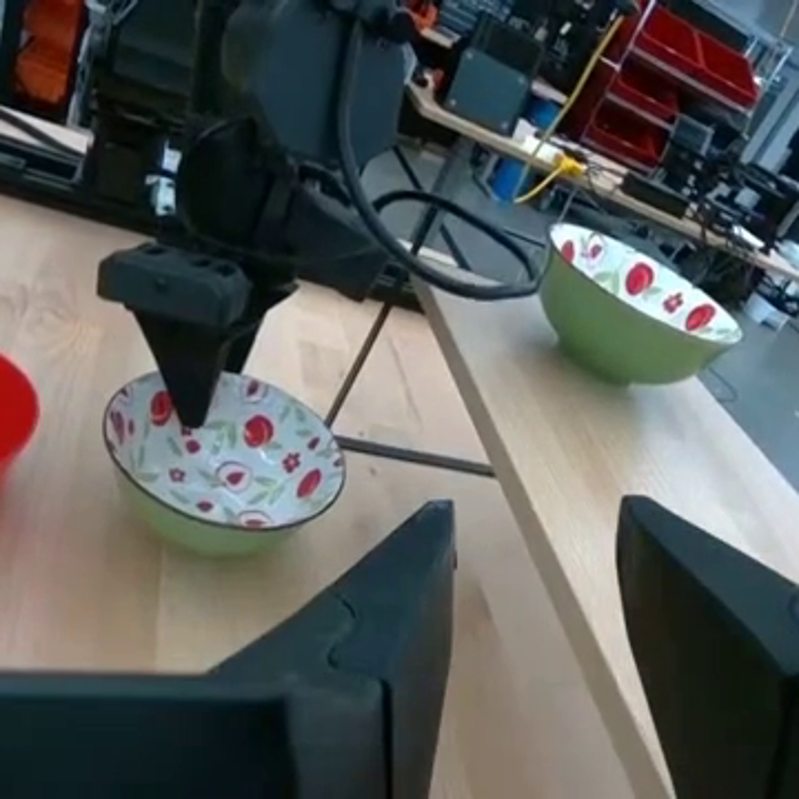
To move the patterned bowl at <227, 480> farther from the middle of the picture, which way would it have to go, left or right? left
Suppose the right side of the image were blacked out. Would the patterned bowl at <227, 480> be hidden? no
